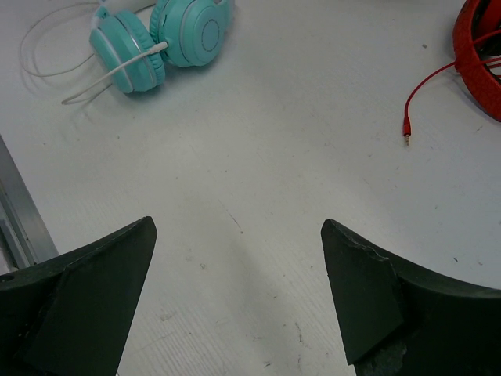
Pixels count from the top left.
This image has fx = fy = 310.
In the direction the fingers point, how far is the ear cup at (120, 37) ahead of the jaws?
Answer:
About 223 millimetres.
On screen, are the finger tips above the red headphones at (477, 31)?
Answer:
No.
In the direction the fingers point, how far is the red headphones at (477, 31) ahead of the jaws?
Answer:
About 266 millimetres.
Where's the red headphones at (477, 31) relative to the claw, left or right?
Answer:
Right.
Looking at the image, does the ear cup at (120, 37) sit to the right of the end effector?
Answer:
No.
